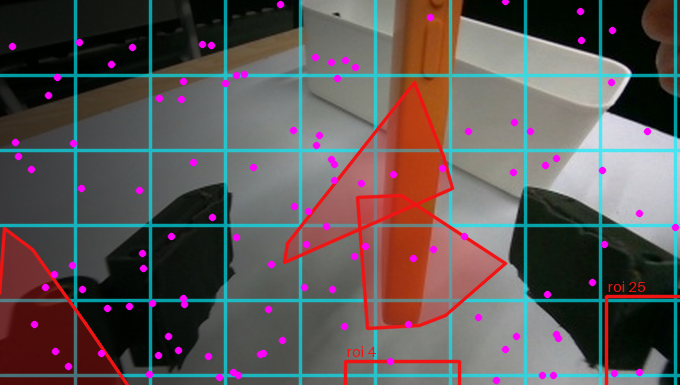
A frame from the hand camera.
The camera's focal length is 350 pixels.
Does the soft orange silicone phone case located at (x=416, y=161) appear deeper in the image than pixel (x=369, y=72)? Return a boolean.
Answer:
false
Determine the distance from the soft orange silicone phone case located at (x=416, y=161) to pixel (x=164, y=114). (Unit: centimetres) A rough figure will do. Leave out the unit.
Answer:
34
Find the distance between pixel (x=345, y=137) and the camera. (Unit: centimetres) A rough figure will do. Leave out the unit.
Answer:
34
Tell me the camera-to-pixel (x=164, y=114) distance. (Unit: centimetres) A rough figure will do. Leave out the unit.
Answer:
35
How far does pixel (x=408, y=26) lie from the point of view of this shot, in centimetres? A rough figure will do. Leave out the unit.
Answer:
7
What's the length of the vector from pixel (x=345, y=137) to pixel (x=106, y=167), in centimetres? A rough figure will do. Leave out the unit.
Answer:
21
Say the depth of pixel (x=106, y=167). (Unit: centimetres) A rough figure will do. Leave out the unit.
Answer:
29
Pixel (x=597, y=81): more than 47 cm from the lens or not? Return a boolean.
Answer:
false
